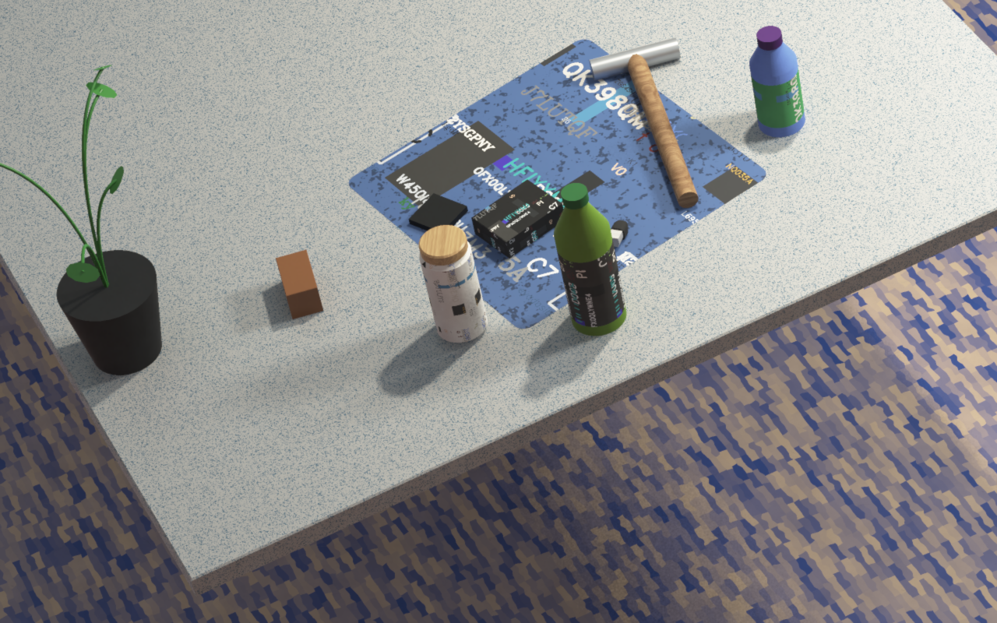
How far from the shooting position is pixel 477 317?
4.31 m

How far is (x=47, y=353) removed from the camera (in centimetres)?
558.7

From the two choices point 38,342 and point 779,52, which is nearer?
point 779,52

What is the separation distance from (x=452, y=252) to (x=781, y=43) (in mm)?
497

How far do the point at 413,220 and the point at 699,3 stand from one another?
1.643ft

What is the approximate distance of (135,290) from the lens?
4332 mm

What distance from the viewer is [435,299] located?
4.29m

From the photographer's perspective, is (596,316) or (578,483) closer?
(596,316)

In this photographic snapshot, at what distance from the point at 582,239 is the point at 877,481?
106.1cm

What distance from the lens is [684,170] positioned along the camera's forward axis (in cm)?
445.2

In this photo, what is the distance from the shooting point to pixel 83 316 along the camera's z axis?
4.31 metres

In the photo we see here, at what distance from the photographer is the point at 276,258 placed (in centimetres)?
443.4

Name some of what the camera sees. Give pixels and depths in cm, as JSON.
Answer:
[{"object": "block", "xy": [299, 284], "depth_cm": 439.4}, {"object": "tile", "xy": [438, 212], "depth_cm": 449.1}]

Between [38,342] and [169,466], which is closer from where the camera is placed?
[169,466]

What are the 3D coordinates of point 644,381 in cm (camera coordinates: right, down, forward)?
(16.6, 8.0, 426.5)

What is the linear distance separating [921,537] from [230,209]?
3.610ft

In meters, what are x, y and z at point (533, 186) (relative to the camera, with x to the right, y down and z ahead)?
(0.041, -0.149, 4.467)

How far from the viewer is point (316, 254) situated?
448.6 cm
